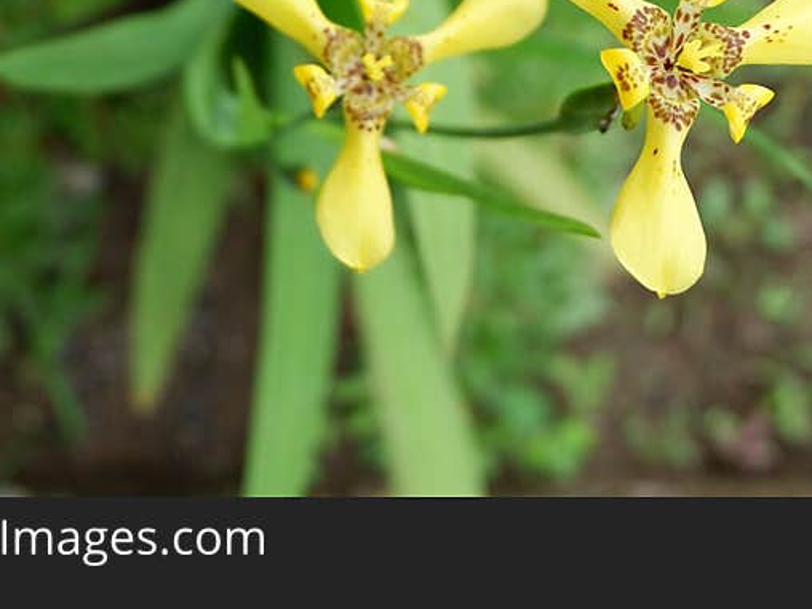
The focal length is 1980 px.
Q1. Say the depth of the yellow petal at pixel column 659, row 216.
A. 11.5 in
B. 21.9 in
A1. A

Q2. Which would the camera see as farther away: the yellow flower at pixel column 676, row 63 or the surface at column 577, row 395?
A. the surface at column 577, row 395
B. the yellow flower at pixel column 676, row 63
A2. A

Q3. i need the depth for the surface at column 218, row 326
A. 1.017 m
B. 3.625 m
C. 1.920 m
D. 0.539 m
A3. D

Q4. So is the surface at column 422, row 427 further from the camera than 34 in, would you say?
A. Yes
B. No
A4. B

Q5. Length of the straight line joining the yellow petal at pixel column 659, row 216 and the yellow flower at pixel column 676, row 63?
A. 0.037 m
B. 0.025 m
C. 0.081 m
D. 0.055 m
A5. B

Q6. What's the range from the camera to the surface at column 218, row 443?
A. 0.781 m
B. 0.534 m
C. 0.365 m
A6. B

